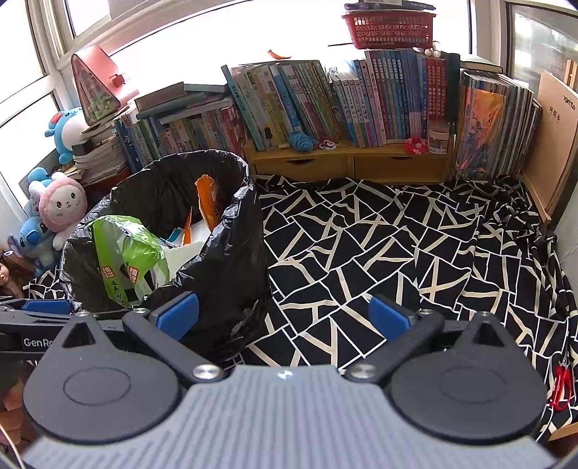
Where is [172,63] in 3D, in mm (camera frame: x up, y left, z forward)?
(512, 344, 648)

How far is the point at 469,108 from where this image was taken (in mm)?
426

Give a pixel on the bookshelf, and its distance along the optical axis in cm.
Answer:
[346,108], 54.3 cm

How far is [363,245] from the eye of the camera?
1.638 feet

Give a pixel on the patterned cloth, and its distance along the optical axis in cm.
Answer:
[397, 252], 46.8 cm

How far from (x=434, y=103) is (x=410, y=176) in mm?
192

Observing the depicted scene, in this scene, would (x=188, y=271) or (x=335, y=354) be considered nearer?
(x=188, y=271)

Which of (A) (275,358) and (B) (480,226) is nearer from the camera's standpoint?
(A) (275,358)

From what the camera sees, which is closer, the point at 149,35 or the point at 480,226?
the point at 480,226

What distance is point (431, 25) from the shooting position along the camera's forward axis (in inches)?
15.43

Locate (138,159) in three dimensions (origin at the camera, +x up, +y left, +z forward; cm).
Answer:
(20.6, 42.2, 66.6)

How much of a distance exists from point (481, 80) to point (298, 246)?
1.719ft

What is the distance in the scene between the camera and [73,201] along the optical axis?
59.4cm

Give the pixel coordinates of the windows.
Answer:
(224, 39)

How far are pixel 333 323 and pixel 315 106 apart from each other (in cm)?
48.5

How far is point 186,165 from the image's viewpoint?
40.5 cm

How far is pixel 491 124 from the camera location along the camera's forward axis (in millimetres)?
428

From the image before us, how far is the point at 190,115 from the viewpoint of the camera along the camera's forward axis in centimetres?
59.0

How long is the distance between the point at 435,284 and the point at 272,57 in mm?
597

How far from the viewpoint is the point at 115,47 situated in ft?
1.859
